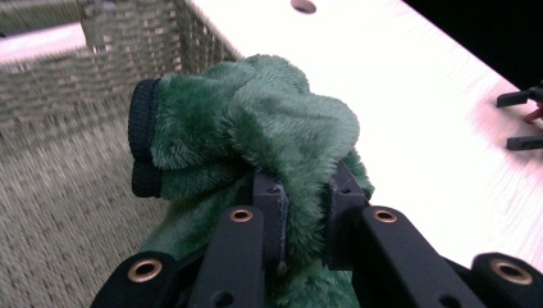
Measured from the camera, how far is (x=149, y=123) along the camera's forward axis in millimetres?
106

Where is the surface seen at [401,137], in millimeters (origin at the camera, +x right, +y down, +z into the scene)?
(182, -23, 389)

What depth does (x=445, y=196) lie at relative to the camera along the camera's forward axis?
1.159 ft

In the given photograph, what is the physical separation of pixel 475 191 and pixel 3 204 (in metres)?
0.520

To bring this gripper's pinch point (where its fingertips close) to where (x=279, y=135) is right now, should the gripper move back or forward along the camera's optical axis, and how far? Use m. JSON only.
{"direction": "back", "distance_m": 0.022}

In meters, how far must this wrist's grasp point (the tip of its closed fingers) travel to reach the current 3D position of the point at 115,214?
0.209

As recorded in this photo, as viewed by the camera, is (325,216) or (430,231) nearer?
(325,216)

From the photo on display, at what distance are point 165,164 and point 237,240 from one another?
2.33 inches

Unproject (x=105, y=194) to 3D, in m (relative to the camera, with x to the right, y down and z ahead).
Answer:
(-0.155, 0.037, 0.258)

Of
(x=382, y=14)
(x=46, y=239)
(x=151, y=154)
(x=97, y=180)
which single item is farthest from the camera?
(x=382, y=14)

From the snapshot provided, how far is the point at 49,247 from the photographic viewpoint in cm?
22.6

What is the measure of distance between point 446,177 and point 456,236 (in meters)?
0.081

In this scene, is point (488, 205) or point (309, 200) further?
point (488, 205)

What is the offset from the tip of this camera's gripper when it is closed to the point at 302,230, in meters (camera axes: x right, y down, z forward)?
(0.000, 0.015, -0.030)

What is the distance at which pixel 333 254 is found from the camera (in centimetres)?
8.1

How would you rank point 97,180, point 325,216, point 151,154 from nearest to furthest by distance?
1. point 325,216
2. point 151,154
3. point 97,180

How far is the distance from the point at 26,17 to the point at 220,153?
22.4 cm

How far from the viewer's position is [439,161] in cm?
38.4

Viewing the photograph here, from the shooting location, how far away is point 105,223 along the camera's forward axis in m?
0.245

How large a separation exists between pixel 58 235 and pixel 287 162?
242 mm

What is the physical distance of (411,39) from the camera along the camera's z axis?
0.533 meters

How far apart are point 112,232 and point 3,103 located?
0.153 meters

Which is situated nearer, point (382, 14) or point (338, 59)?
point (338, 59)

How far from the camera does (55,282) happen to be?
0.704ft

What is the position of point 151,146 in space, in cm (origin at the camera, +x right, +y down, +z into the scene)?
(-4.6, -0.3, 10.7)

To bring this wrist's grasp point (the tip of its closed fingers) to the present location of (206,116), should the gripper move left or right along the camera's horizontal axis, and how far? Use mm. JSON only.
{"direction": "left", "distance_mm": 33}

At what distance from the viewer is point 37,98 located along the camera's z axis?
10.33 inches
